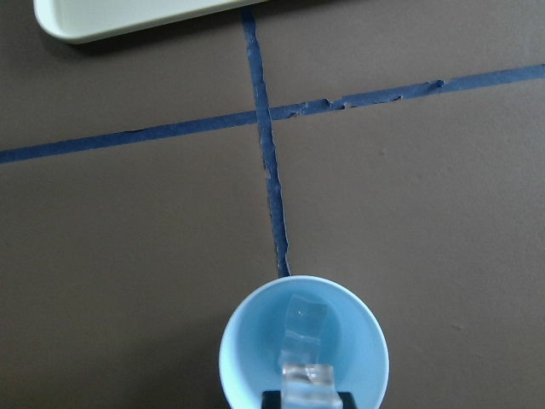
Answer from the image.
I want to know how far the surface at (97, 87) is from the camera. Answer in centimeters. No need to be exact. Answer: 30 cm
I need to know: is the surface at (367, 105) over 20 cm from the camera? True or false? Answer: true
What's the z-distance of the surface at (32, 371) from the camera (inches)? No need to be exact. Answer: 11 in
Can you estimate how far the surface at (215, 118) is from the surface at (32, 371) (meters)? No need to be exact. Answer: 0.22 m
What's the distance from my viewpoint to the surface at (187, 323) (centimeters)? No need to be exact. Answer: 27 cm
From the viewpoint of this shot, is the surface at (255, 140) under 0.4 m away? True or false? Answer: true
